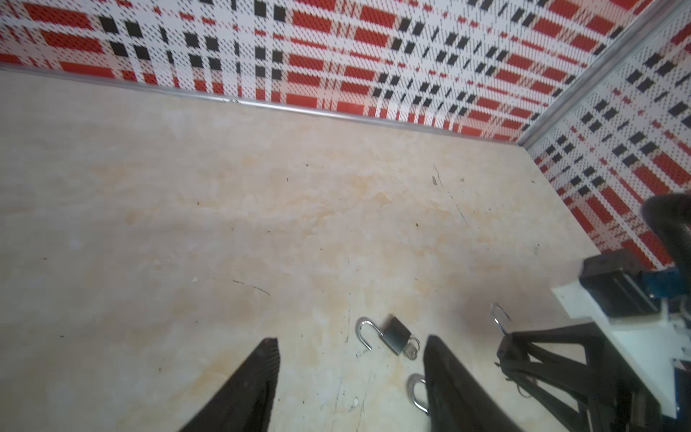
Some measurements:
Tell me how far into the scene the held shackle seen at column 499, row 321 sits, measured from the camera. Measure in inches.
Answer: 14.6 in
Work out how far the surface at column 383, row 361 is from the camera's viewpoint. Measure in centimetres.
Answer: 29.4 cm
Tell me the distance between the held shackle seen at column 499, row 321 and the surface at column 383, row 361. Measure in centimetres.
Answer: 20.3 cm
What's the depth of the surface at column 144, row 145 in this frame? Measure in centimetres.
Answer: 35.5 cm
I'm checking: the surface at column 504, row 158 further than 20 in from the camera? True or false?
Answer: true
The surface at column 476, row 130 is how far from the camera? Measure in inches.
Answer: 27.2 in
